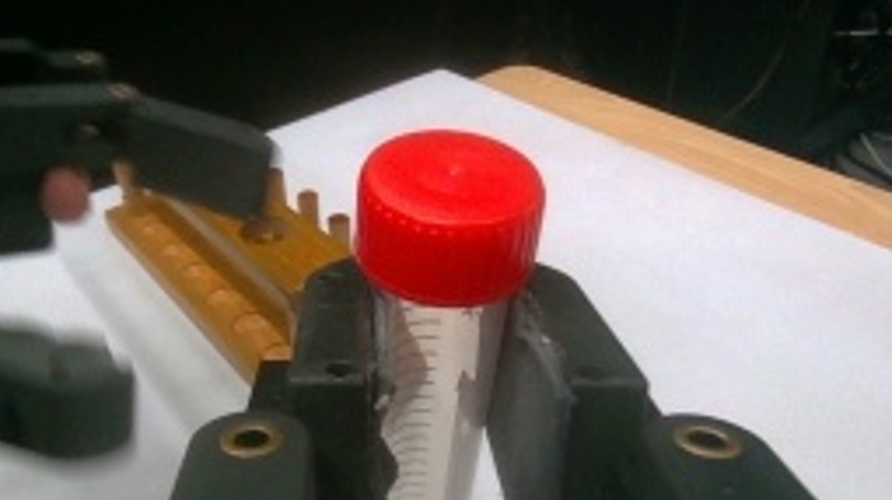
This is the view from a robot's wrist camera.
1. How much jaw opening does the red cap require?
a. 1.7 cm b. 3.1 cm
a
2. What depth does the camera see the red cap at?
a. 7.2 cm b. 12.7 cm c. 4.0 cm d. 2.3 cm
a
